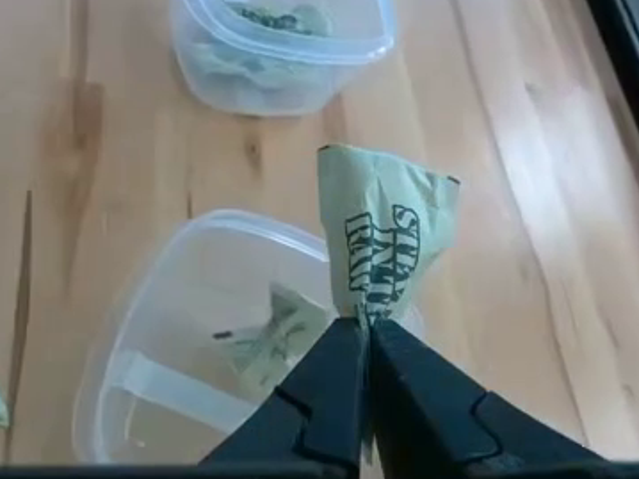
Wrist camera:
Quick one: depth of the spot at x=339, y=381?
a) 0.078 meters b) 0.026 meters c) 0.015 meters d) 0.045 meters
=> a
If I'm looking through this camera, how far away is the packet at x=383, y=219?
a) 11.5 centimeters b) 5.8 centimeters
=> a
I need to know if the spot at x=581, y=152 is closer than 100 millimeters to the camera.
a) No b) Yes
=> a
